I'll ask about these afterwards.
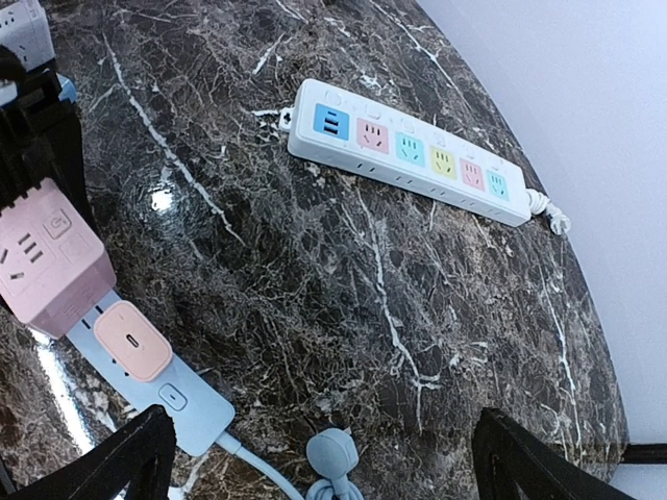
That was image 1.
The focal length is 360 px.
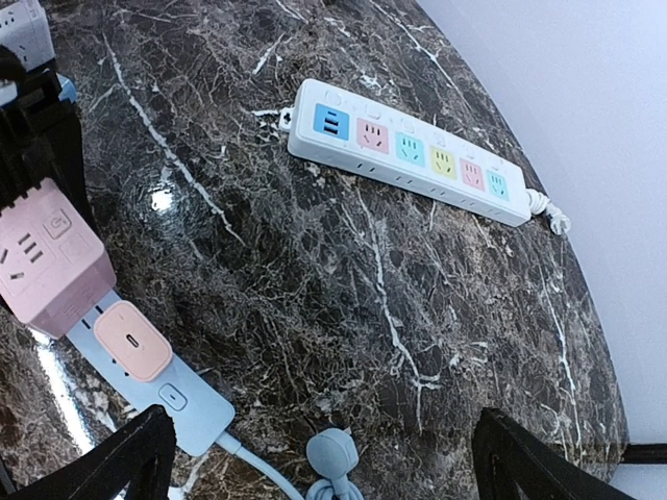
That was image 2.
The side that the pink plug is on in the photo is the left.
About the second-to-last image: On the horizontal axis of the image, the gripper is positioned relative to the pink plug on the right.
